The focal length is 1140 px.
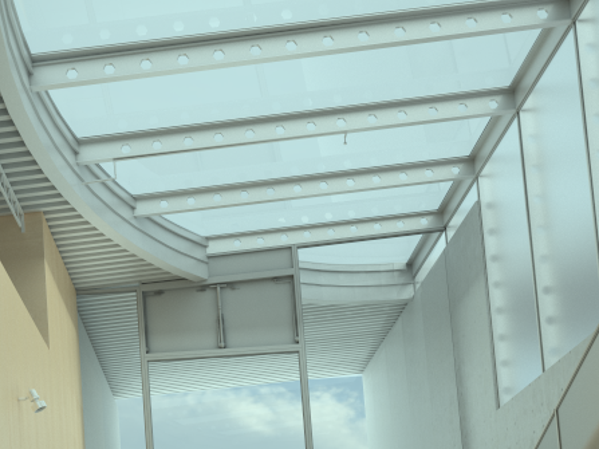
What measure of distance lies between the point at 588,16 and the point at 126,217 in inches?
207

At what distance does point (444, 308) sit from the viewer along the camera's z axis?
582 inches

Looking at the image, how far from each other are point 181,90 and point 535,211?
3.50 meters

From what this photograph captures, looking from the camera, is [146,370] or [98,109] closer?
[98,109]

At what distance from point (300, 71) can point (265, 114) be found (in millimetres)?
862

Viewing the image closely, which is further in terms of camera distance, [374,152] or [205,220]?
[205,220]

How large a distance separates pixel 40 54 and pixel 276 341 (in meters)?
5.78

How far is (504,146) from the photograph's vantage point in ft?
40.7

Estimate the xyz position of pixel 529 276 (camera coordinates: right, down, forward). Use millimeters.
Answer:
(2242, 532, 11498)

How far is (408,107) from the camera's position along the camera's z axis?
11860mm

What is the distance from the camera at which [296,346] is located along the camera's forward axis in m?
14.4

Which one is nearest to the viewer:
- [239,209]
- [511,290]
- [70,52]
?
[70,52]

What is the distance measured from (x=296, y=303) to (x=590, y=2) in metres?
5.85

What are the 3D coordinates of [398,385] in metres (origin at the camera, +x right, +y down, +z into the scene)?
(1.25, 1.99, 14.38)

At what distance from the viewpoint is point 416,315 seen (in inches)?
579

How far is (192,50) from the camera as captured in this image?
999cm

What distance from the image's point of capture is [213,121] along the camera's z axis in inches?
455

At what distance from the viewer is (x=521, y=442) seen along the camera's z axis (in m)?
11.6

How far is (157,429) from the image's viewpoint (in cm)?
1395

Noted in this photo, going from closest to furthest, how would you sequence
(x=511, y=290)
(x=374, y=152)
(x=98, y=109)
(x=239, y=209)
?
(x=98, y=109) < (x=511, y=290) < (x=374, y=152) < (x=239, y=209)

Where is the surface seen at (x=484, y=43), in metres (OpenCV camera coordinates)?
(1.62, -1.51, 10.97)

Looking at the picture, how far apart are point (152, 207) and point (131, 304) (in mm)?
1845

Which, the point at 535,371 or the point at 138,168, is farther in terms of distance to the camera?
the point at 138,168
